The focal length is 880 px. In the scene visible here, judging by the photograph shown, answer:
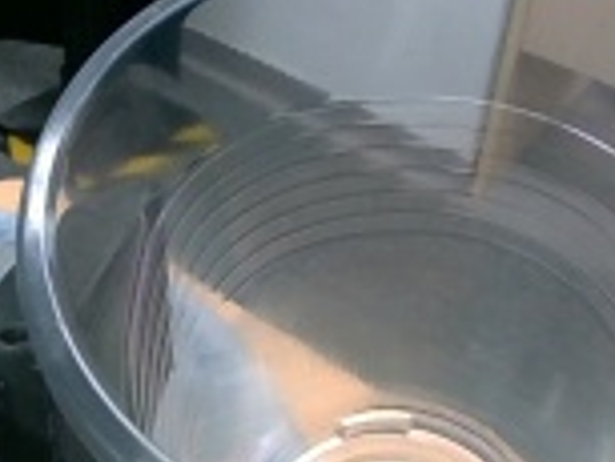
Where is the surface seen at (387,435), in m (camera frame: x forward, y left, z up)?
(0.171, -0.016, -0.040)

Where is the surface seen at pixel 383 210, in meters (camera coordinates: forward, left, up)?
(0.150, -0.013, 0.004)

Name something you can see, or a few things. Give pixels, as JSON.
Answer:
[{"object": "clear plastic cup", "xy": [456, 311]}]

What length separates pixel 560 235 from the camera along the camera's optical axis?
0.14m

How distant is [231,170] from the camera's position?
0.13 meters

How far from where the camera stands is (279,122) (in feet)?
0.41

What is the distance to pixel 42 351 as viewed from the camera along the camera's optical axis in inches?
2.77

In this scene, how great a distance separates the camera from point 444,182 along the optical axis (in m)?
0.14

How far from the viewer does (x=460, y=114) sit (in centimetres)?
13.2

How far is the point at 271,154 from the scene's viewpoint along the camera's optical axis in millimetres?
131

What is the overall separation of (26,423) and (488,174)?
89 mm

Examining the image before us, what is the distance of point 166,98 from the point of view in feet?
0.34
